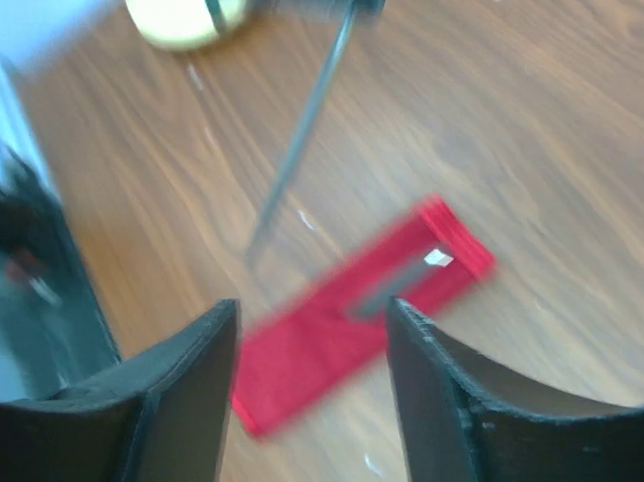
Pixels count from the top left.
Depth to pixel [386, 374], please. It's roughly 35.9cm from the lens.
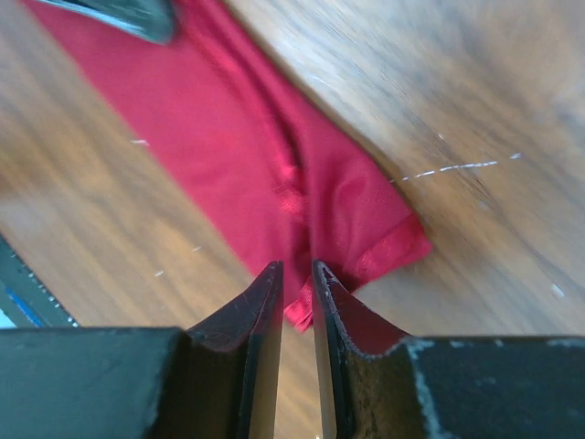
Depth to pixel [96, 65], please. It's roughly 19.0cm from the lens.
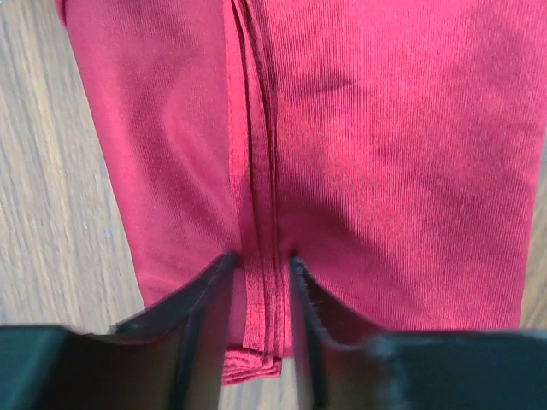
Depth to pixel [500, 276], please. It's roughly 12.7cm from the lens.
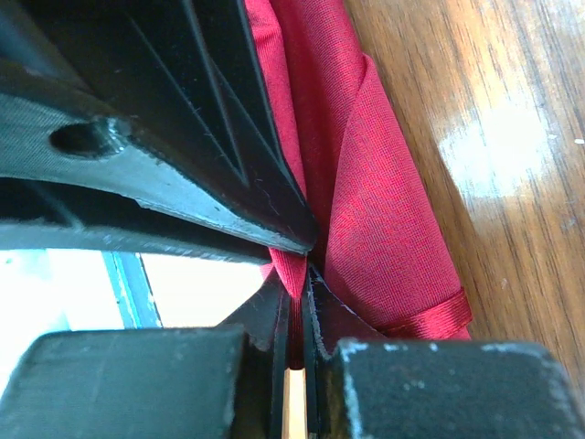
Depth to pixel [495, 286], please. It's roughly 10.0cm from the lens.
